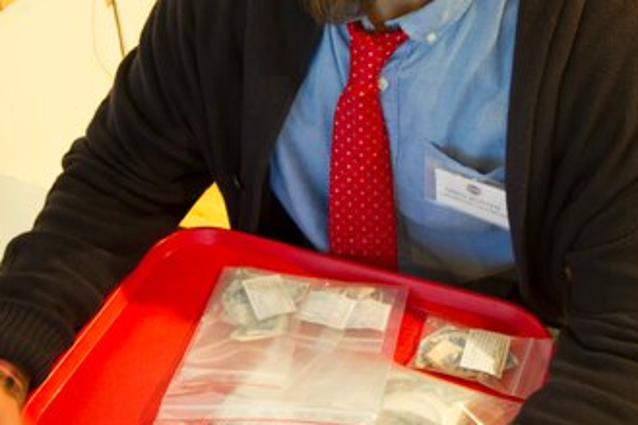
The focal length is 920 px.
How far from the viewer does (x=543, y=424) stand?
0.78 metres

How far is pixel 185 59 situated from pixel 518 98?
0.40 m

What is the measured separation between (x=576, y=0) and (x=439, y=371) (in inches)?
14.8

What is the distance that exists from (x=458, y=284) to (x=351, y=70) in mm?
302

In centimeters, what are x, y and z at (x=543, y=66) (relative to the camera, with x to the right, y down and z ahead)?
(22, -14, 89)

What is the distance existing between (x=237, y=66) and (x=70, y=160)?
229 millimetres

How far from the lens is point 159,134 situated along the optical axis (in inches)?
43.9

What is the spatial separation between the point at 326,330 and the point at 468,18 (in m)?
0.36

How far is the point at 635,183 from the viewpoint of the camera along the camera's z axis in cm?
88

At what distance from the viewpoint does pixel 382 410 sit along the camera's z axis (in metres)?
0.80

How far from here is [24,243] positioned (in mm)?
983

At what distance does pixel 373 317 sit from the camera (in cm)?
89

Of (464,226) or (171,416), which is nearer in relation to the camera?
(171,416)

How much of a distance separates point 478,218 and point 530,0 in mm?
261

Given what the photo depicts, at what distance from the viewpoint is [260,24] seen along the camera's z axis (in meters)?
1.03

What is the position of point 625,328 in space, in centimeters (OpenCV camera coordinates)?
(28, 10, 84)

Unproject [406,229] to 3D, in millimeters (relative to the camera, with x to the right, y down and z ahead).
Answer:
(105, 20, 1112)

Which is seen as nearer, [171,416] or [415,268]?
[171,416]

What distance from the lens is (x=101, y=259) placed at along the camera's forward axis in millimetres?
1015

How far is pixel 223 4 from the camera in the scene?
105cm
